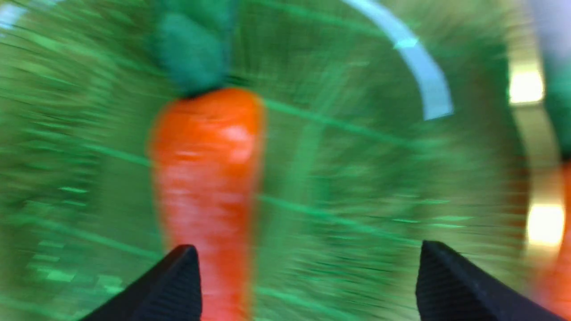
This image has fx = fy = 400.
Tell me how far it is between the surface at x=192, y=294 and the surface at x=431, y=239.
The surface at x=192, y=294 and the surface at x=431, y=239 are 10.6 cm apart.
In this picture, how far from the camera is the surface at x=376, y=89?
The picture puts the surface at x=376, y=89 at a depth of 17.0 cm.
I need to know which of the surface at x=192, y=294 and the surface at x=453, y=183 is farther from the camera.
Between the surface at x=192, y=294 and the surface at x=453, y=183, the greater distance from the camera belongs to the surface at x=453, y=183.
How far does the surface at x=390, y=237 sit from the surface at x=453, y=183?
A string stretched from the surface at x=453, y=183 to the surface at x=390, y=237 would measure 3.5 cm.
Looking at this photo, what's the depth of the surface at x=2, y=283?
Judging by eye, the surface at x=2, y=283 is 18.0 cm from the camera.
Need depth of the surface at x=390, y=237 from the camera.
Judging by eye, the surface at x=390, y=237 is 17.2 cm from the camera.
